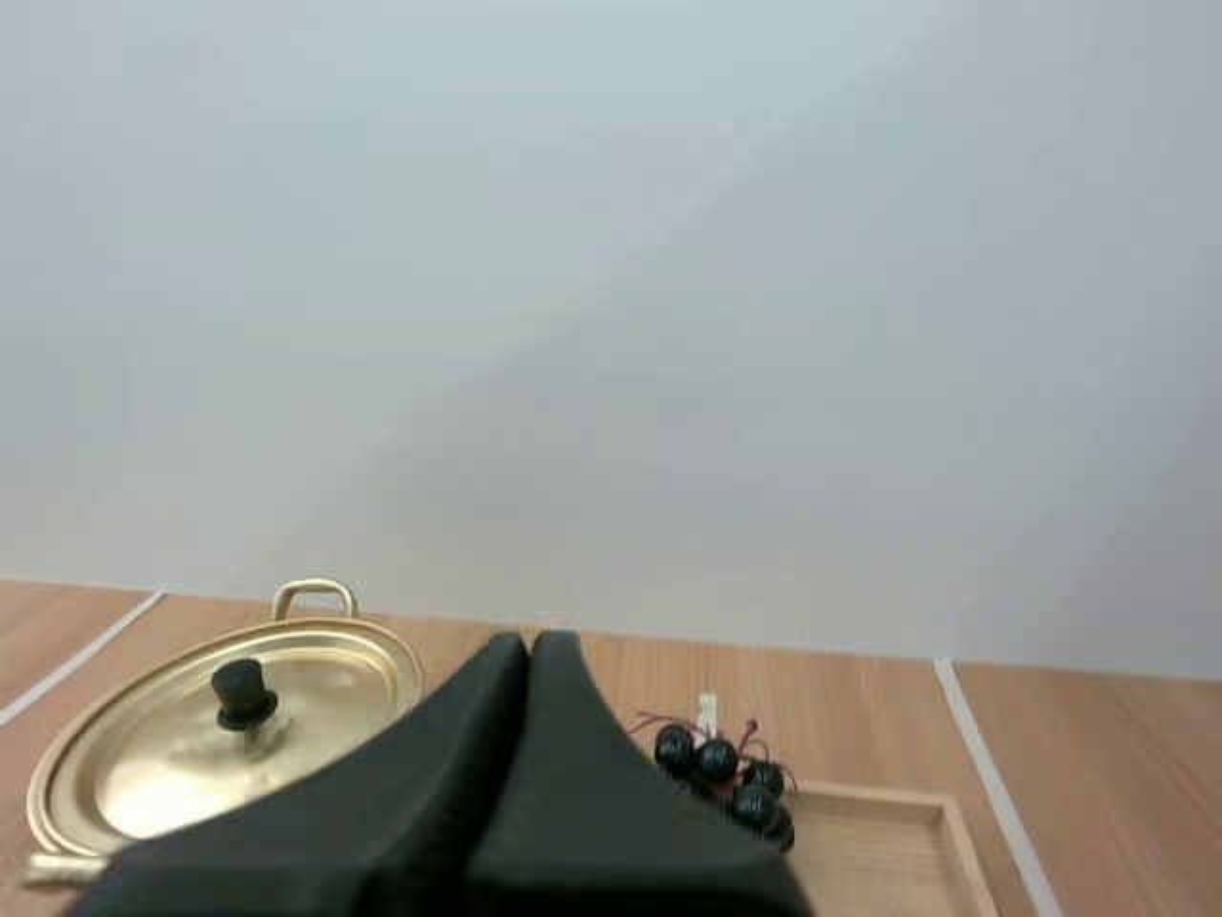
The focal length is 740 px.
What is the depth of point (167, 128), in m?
0.445
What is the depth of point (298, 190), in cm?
45.0
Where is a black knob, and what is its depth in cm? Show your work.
Pixel: (243, 696)
Endpoints: (223, 665), (256, 725)
Apparent size = sqrt((256 - 223)^2 + (725 - 665)^2) = 68 px
True size ≈ 3.3 cm
Depth = focal length * true size / apparent size = 740 * 3.3 / 68 = 35.9 cm
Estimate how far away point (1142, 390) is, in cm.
43.1
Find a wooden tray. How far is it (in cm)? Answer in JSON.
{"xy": [875, 851], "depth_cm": 36.6}
